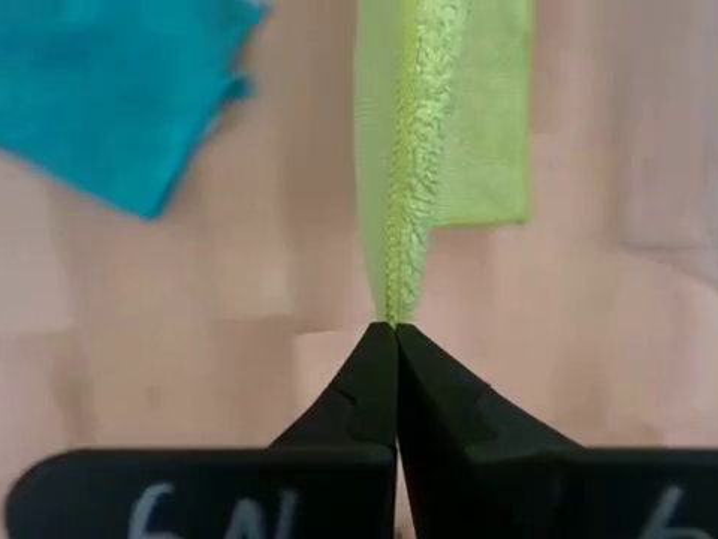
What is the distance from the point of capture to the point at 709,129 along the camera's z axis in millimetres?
332

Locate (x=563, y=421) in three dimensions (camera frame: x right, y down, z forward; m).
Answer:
(0.154, 0.115, 0.368)

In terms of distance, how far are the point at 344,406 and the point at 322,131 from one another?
0.255 m

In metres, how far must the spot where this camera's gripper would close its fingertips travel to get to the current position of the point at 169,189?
0.227

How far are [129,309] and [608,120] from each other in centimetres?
33.7

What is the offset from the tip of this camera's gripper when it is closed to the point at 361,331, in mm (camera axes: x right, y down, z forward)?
(-8, 24, 224)

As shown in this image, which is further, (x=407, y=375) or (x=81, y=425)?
(x=81, y=425)

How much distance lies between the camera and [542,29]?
1.000 ft

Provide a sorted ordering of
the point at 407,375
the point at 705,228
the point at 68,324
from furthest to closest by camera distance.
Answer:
1. the point at 705,228
2. the point at 68,324
3. the point at 407,375

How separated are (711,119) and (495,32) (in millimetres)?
163

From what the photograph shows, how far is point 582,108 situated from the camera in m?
0.319

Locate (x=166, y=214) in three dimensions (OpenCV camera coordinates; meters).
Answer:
(-0.120, -0.034, 0.301)

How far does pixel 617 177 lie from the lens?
13.07 inches

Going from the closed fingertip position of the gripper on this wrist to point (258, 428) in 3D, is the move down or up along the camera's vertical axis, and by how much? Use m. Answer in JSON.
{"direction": "down", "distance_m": 0.093}

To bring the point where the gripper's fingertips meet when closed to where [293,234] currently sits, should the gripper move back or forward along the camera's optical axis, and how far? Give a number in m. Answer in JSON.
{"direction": "forward", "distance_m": 0.205}

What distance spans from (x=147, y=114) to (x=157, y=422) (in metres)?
0.201

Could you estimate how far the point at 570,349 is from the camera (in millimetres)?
356

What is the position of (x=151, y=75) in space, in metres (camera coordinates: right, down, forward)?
(-0.118, -0.110, 0.274)

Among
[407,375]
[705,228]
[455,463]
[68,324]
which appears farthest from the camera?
[705,228]

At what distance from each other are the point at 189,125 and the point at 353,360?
238 millimetres

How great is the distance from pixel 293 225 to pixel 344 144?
60 millimetres

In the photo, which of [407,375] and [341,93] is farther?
[341,93]

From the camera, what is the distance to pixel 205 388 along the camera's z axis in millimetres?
329

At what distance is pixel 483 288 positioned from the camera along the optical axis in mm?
338

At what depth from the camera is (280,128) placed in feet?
0.980

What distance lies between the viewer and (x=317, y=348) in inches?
13.08
